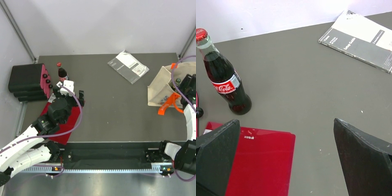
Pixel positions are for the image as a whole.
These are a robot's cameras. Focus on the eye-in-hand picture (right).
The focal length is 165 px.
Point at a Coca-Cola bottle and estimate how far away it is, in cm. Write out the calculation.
Location: (223, 76)
Edge pixels: (209, 77), (231, 64)
Apparent span = sqrt((231 - 209)^2 + (77 - 64)^2) = 26 px
True span ≈ 5.2 cm
Distance from the camera = focal length * true span / apparent span = 165 * 5.2 / 26 = 33.0 cm
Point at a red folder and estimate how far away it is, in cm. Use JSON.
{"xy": [262, 164], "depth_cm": 38.3}
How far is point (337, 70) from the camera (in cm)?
51.4
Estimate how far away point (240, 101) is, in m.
0.418
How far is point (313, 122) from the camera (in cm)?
43.0
